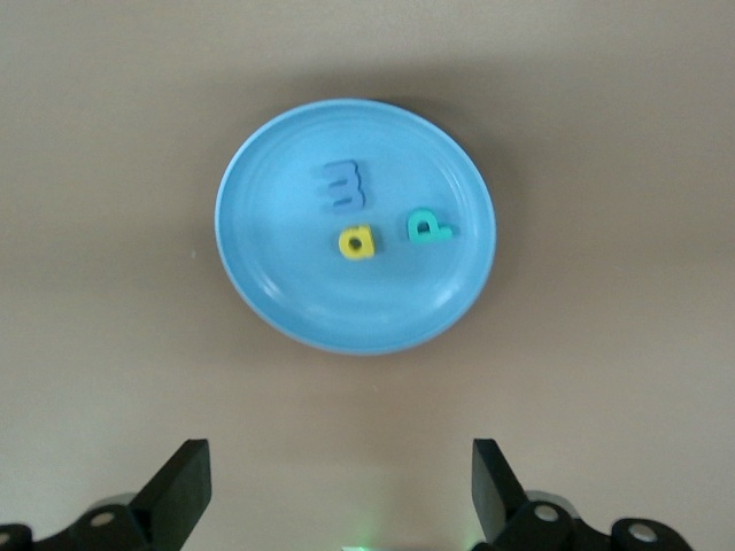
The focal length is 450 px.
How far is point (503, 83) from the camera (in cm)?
27.8
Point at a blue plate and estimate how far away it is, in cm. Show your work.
Position in the image: (335, 165)
Endpoints: (220, 192), (491, 260)
Apparent span = sqrt((491 - 220)^2 + (260 - 192)^2) = 279 px
Real span ≈ 19.5 cm
Distance from the camera = focal length * real span / apparent span = 450 * 19.5 / 279 = 31.5 cm
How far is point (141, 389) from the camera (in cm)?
44.0
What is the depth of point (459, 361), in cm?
39.6
